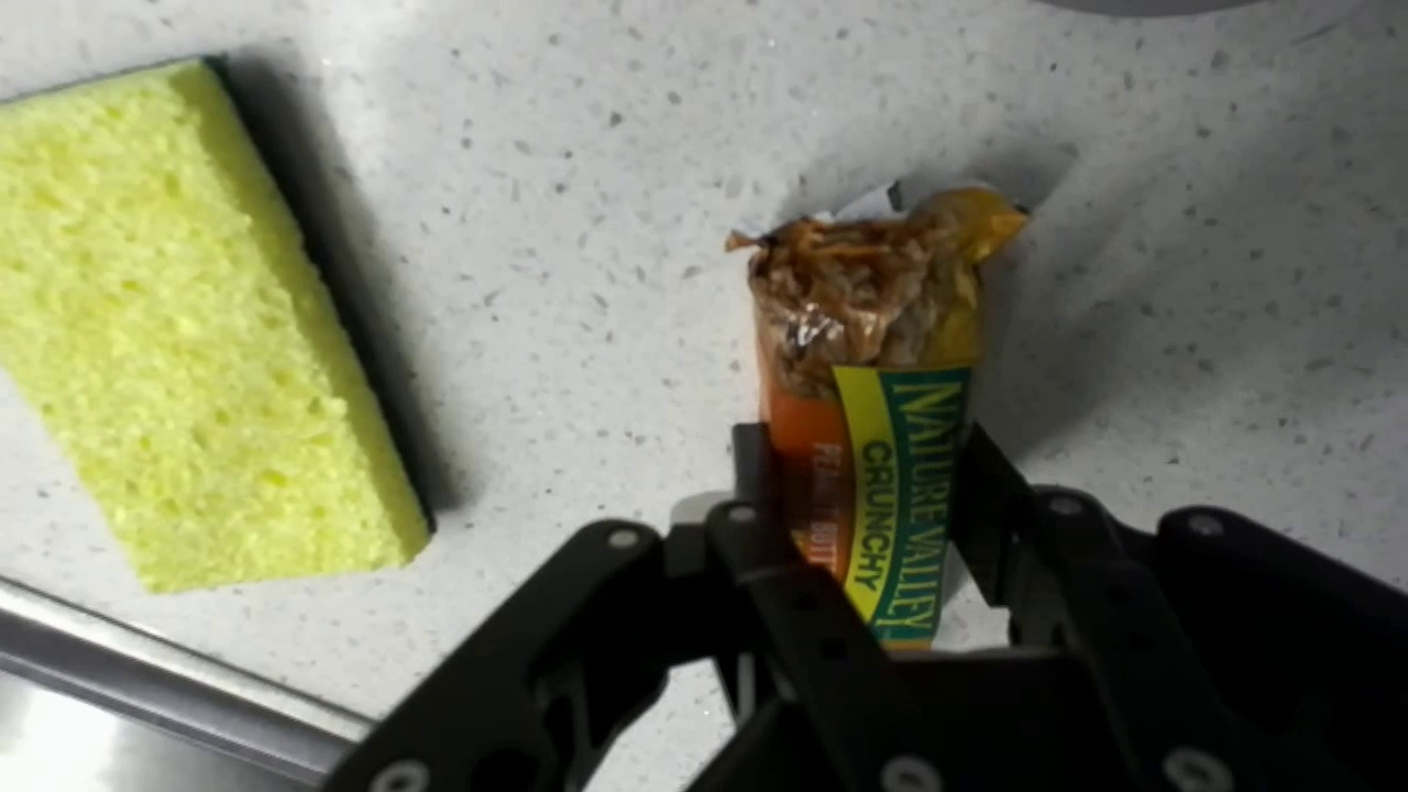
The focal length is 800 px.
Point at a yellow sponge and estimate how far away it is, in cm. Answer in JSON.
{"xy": [197, 341], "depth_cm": 15.9}
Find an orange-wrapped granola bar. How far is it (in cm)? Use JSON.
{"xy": [869, 314], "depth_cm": 13.6}
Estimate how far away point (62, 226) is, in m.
0.148
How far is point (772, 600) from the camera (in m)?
0.098
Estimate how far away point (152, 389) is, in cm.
16.6
